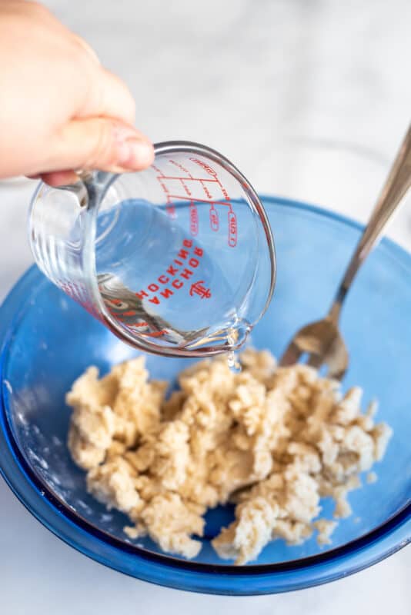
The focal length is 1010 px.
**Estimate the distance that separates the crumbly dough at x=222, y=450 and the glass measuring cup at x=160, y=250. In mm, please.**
95 mm

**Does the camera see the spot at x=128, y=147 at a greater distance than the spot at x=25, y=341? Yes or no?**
No

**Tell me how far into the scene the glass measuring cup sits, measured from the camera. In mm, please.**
431 mm

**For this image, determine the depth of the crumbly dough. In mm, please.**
452 mm

